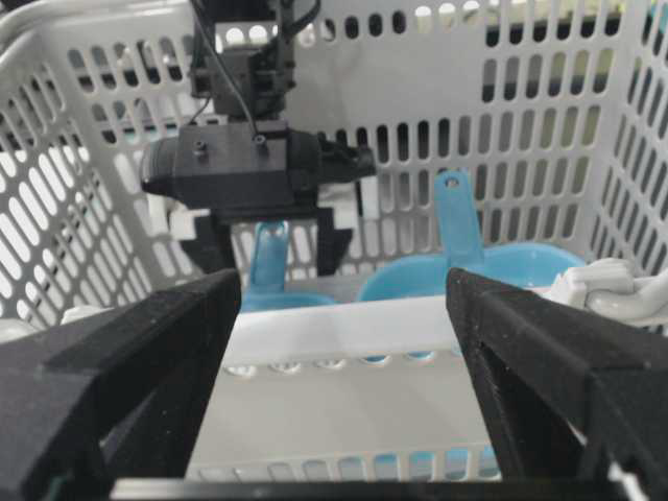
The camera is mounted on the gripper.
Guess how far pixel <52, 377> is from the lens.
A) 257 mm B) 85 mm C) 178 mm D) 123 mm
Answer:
B
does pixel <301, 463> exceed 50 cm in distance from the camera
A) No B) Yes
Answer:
A
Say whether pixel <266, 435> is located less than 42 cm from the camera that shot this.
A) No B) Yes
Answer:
B
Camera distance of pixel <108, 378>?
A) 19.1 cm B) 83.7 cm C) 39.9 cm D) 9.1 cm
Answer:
D
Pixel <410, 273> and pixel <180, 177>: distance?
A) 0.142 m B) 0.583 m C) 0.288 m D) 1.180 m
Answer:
A
